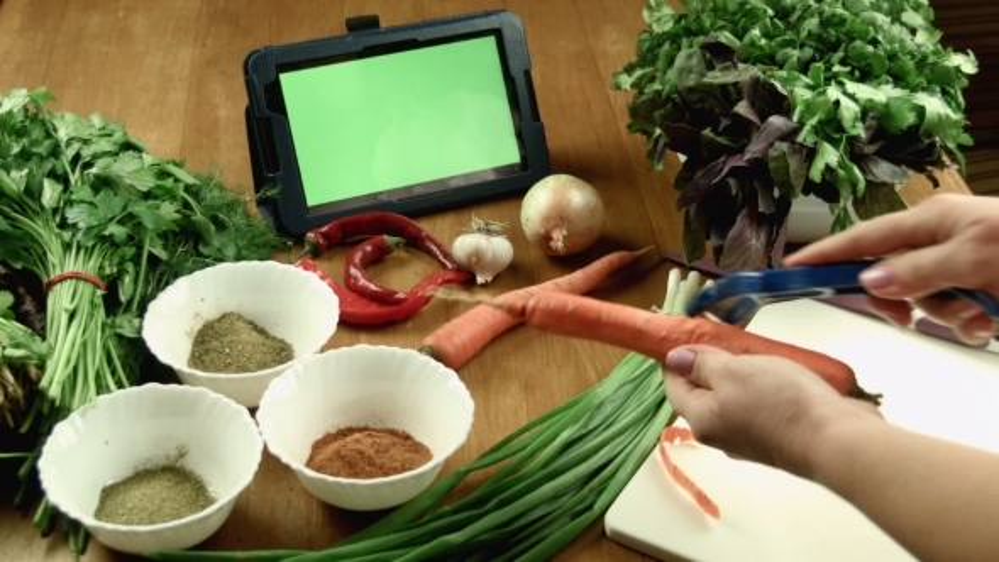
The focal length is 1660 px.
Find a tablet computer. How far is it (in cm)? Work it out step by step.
Location: (393, 119)
Opposite edges: (251, 143), (532, 99)
Size in pixels = √((532 - 251)² + (143 - 99)²) = 284 px
Real size ≈ 18.9 cm
Distance from the camera = focal length · real size / size in pixels = 1660 · 18.9 / 284 = 110.5 cm
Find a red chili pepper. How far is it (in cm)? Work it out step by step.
Location: (381, 310)
Opposite edges: (297, 266), (473, 276)
Size in pixels = √((473 - 297)² + (276 - 266)²) = 176 px
Real size ≈ 10.8 cm
Distance from the camera = focal length · real size / size in pixels = 1660 · 10.8 / 176 = 101.9 cm
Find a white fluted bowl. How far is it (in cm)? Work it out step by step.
Location: (143, 446)
Opposite edges: (39, 474), (263, 442)
Size in pixels = √((263 - 39)² + (474 - 442)²) = 226 px
Real size ≈ 12.1 cm
Distance from the camera = focal length · real size / size in pixels = 1660 · 12.1 / 226 = 88.9 cm
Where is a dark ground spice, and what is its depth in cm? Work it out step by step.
Location: (366, 452)
Opposite edges: (309, 456), (430, 452)
Size in pixels = √((430 - 309)² + (456 - 452)²) = 121 px
Real size ≈ 6.6 cm
Distance from the camera = focal length · real size / size in pixels = 1660 · 6.6 / 121 = 90.5 cm
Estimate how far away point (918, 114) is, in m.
0.973
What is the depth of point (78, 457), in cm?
87.9
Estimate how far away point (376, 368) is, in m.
0.937
